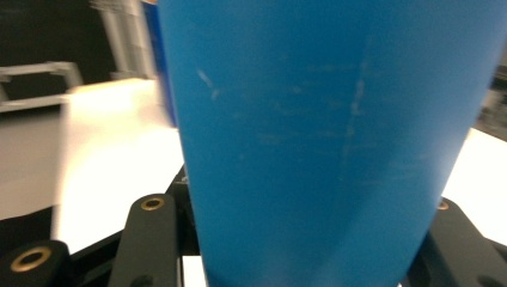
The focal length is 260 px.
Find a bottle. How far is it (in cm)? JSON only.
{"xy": [323, 136], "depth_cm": 4.3}
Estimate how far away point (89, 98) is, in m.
0.466
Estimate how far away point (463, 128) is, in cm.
4.6
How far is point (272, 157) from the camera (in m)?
0.045
